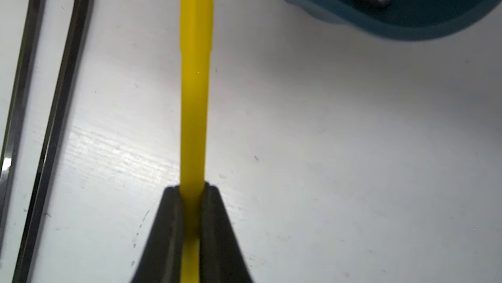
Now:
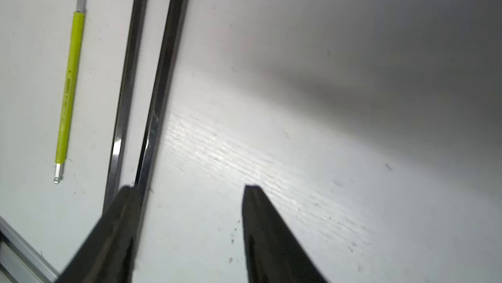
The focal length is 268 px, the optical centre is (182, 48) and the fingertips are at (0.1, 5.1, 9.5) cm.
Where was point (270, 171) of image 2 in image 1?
[169, 175]
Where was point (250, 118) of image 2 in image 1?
[151, 130]
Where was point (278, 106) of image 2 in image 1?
[176, 118]
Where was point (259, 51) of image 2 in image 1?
[161, 69]
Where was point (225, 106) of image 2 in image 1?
[128, 120]
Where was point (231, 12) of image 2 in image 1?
[135, 32]
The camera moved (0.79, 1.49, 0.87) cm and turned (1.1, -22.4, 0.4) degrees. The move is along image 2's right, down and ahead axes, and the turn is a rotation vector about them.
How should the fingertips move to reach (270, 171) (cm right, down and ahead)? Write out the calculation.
Same point in image 1: (169, 175)
Lens distortion: small, but non-square pixels can throw off triangulation
Estimated depth ≈ 16.5 cm
Right of the camera ≈ 5.4 cm
Down from the camera ≈ 7.1 cm
From the fingertips = (right, down, depth) - fingertips = (5.4, 7.1, 16.5) - (0.1, 5.1, 9.5) = (5.3, 2.0, 7.0) cm
Between the fingers? no
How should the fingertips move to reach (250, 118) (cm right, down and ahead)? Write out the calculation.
Same point in image 1: (151, 130)
Lens distortion: small
Corrected for the turn = (151, 130) rotated by (-1.1, 22.4, -0.4) degrees = (259, 138)
Disparity in y = 138 - 118 = 20 px
Pixels from centre = 138 - 48 = 90 px
Depth = (focal length * move down - pixels from centre * move ahead) / disparity = (268 * 1.49 - 90 * 0.87) / 20 = (399.32 - 78.3) / 20 = 321.02 / 20 = 16.1 cm
Right of the camera ≈ 4.1 cm
Down from the camera ≈ 3.9 cm
From the fingertips = (right, down, depth) - fingertips = (4.1, 3.9, 16.1) - (0.1, 5.1, 9.5) = (4.0, -1.2, 6.6) cm
Between the fingers? no
